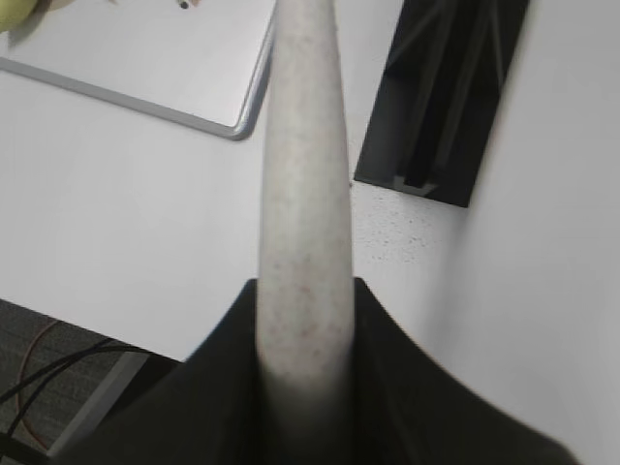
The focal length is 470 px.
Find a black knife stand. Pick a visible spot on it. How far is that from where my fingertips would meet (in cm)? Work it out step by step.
Where the fingertips would meet: at (307, 314), depth: about 12.1 cm
Black knife stand: at (441, 98), depth: about 20.8 cm
Forward = object depth - fingertip depth = 20.8 - 12.1 = 8.7 cm
Right of the fingertips: about 5.7 cm
Down from the fingertips: about -7.6 cm
Total distance = sqrt(forward^2 + right^2 + down^2) = sqrt(8.7^2 + 5.7^2 + (-7.6)^2) = 12.9 cm
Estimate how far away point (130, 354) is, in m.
0.93
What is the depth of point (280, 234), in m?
0.09
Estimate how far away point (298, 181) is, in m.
0.09
